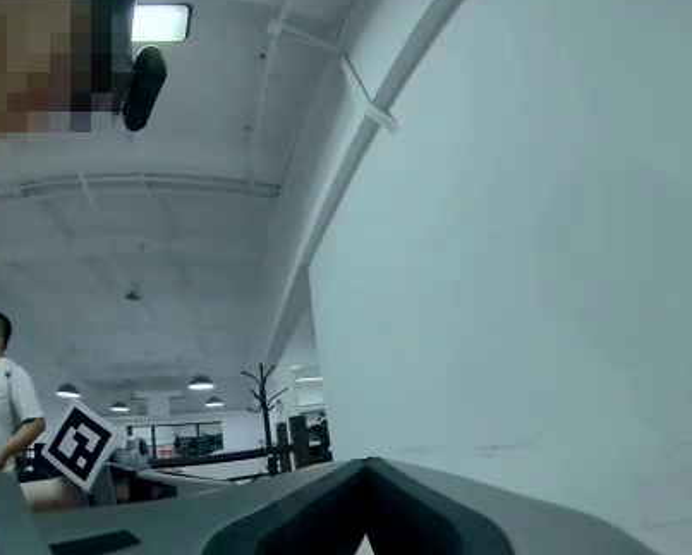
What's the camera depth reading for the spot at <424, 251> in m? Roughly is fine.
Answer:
I'd say 0.66 metres.
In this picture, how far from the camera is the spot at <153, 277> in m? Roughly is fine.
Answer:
About 3.41 metres from the camera.
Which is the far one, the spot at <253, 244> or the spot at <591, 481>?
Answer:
The spot at <253, 244>, it's more distant.
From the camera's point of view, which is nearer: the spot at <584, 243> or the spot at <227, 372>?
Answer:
Going with the spot at <584, 243>.
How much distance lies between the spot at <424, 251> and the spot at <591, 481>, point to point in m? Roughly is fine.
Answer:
Around 0.59 metres, point to point.
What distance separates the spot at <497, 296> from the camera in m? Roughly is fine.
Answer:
That's 0.44 metres.
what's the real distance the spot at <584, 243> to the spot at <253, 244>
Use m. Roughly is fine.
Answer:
Close to 3.50 metres.
